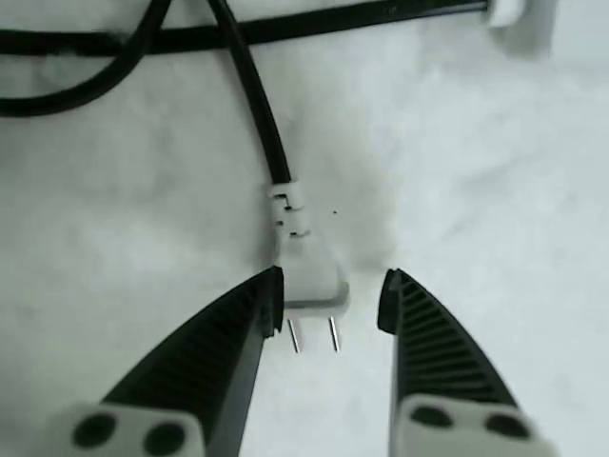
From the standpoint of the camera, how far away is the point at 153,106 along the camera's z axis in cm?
11.1

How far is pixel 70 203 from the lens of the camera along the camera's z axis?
12.3cm

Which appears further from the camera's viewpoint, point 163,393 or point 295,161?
point 295,161

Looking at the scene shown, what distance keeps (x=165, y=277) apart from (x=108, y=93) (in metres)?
0.055

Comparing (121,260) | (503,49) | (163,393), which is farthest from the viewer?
(121,260)

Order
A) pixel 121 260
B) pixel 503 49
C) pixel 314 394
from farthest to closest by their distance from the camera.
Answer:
pixel 314 394 → pixel 121 260 → pixel 503 49

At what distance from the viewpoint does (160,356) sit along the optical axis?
9.3 cm

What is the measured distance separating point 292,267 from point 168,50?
6.6 cm

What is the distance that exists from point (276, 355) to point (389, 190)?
67 millimetres

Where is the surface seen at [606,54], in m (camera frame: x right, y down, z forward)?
(0.061, -0.034, 0.086)

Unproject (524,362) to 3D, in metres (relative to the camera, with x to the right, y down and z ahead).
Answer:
(0.074, 0.046, 0.143)

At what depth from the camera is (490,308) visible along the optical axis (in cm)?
13.5

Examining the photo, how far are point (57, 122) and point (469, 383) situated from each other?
4.54 inches

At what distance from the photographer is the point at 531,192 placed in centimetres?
11.9

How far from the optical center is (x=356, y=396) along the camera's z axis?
5.96 inches

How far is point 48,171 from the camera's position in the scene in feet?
0.390

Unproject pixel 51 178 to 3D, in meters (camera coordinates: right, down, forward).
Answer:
(-0.068, -0.012, 0.120)

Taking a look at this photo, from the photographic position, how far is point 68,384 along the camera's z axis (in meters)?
0.151

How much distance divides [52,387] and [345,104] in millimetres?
139

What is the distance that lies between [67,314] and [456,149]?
12.8cm

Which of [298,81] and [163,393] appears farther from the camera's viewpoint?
[298,81]

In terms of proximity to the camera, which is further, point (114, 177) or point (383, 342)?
point (383, 342)

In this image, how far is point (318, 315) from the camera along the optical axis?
5.19 inches
